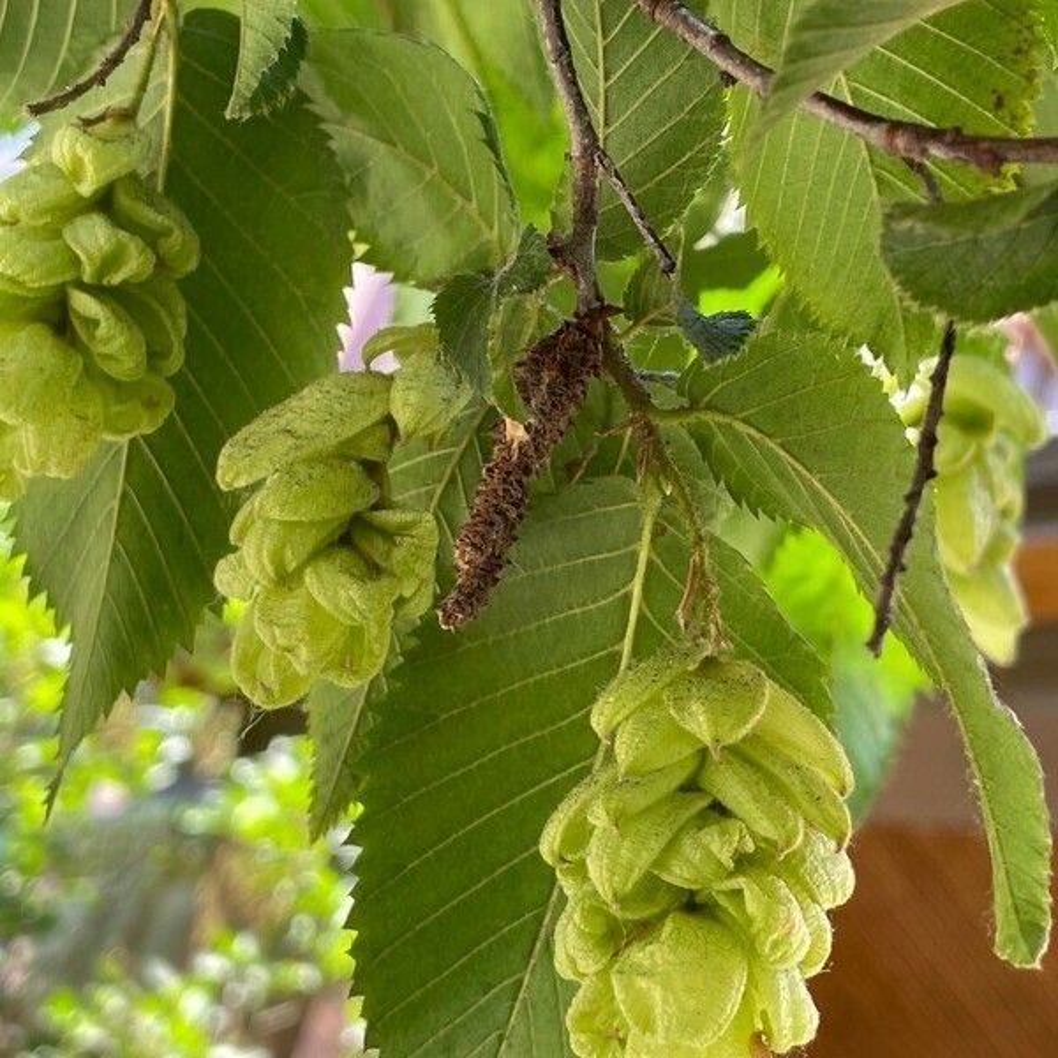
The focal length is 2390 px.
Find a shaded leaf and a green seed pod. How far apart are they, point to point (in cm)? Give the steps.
Shaded leaf: pixel (230, 378), depth ~ 32.1 cm
Green seed pod: pixel (304, 427), depth ~ 27.0 cm
Difference in the image plane ~ 1.7 cm
Depth difference = 32.1 - 27.0 = 5.1 cm
Straight-line distance = sqrt(difference in the image plane**2 + depth difference**2) = sqrt(1.7**2 + 5.1**2) = 5.4 cm
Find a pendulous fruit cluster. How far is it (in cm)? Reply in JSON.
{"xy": [328, 529], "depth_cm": 26.9}
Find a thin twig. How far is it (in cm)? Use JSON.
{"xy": [914, 492], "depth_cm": 24.5}
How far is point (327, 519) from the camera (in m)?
0.268
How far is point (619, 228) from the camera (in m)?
0.301
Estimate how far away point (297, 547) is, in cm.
26.6
